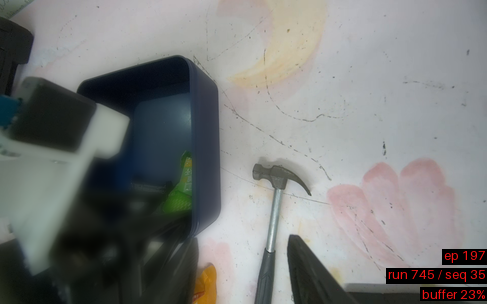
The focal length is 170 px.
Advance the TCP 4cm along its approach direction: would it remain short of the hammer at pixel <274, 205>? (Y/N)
Y
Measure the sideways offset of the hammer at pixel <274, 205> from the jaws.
Right 3.6cm
